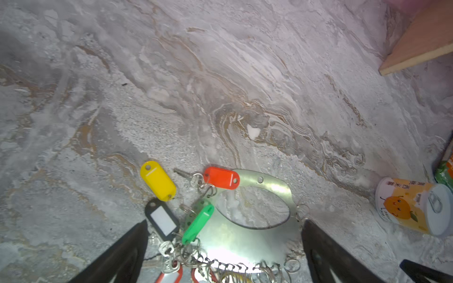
If the arm must stay on the far side of the yellow tag at (154,176) from the red tag at (224,178), which side of the yellow tag at (154,176) should it be on, right or left? -> left
Would shifting the yellow tag at (154,176) a little to the left in the picture bring it closer to the red tag at (224,178) there? -> no
